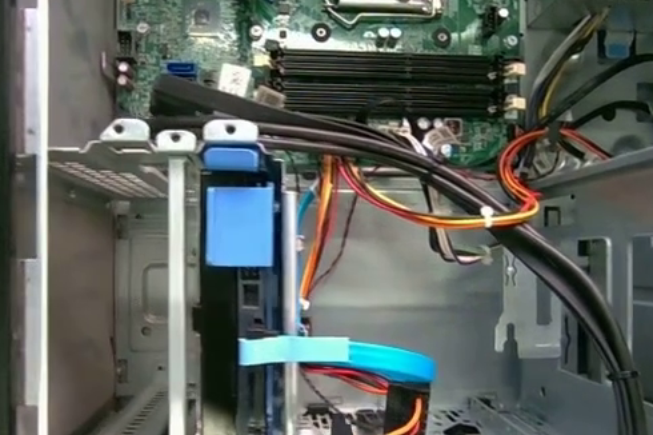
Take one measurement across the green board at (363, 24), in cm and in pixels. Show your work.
Actual size ≈ 24.6 cm
Endpoints: (117, 24), (517, 24)
Size in pixels = 517 - 117 = 400 px
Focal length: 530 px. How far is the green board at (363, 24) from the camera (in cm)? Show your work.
Distance from the camera = focal length · actual size / size in pixels = 530 · 24.6 / 400 = 32.6 cm
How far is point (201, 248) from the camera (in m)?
0.176
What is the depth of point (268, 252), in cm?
17.6
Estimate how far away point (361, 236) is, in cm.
33.9
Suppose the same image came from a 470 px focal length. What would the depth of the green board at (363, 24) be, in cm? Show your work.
Distance from the camera = focal length · actual size / size in pixels = 470 · 24.6 / 400 = 28.9 cm
